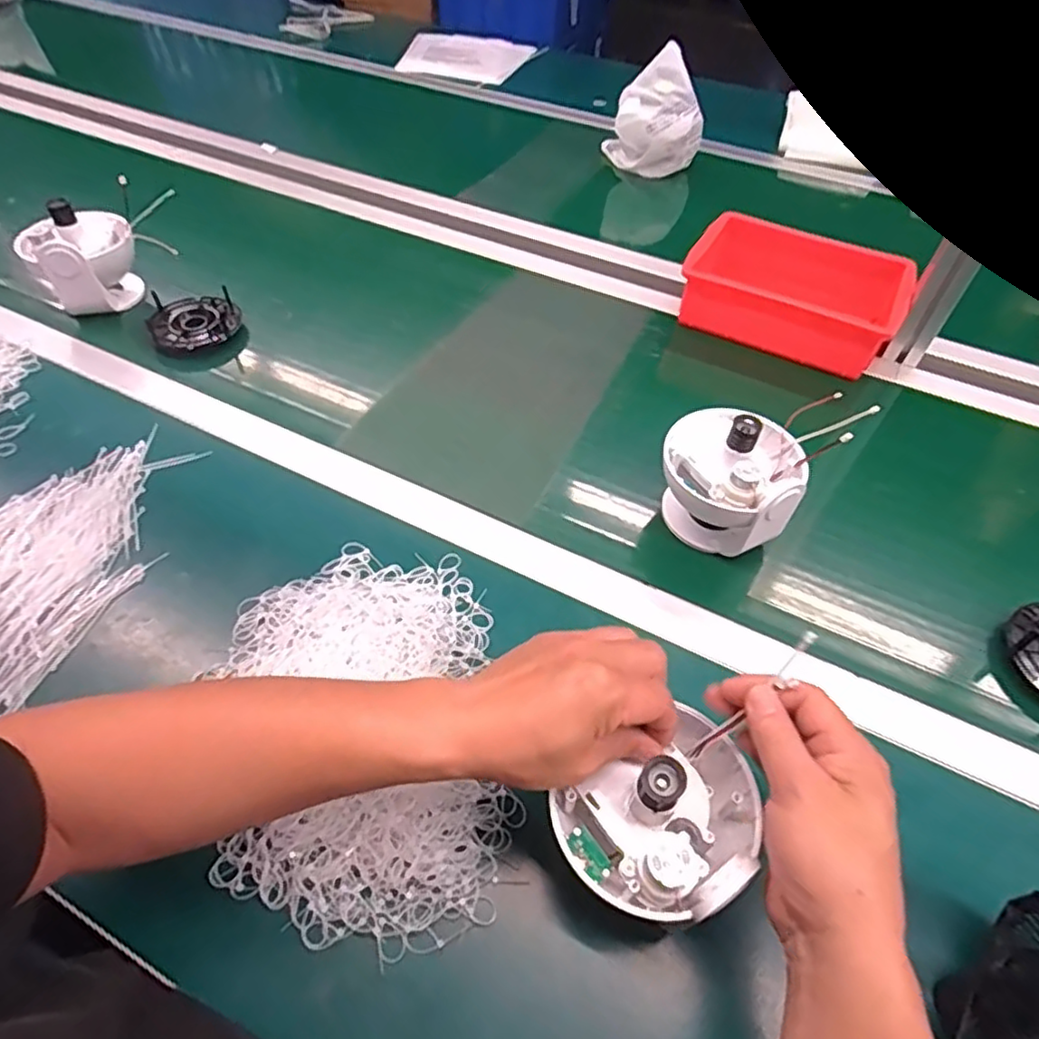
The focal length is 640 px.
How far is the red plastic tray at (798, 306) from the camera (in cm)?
77.5
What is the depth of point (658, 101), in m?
0.963
